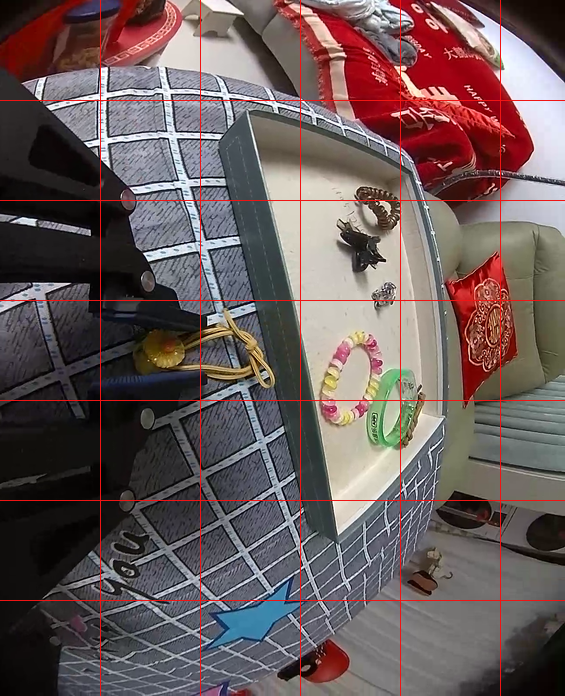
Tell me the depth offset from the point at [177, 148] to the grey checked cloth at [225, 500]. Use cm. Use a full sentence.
The range offset of the grey checked cloth at [225, 500] beyond the point at [177, 148] is 2.9cm.
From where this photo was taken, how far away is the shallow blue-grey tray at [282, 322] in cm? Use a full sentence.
Judging by eye, the shallow blue-grey tray at [282, 322] is 13.3cm from the camera.
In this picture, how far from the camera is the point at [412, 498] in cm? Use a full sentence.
The point at [412, 498] is at a depth of 32.4cm.
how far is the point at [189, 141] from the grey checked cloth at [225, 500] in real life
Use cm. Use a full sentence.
The real-world distance between the grey checked cloth at [225, 500] and the point at [189, 141] is approximately 22.0cm.
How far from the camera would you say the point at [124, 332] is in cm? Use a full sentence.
From where the picture was taken, the point at [124, 332] is about 11.1cm away.
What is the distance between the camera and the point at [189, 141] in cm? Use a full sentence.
In camera coordinates, the point at [189, 141] has a depth of 12.0cm.
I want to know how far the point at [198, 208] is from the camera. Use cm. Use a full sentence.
The point at [198, 208] sits 12.7cm from the camera.
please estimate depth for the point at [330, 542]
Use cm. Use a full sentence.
Judging by eye, the point at [330, 542] is 21.3cm from the camera.
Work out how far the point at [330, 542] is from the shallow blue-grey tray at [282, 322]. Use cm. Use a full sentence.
The estimated distance from the shallow blue-grey tray at [282, 322] to the point at [330, 542] is 22.7cm.
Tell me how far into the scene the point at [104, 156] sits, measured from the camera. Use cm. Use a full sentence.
From the viewpoint of this photo, the point at [104, 156] is 9.4cm away.
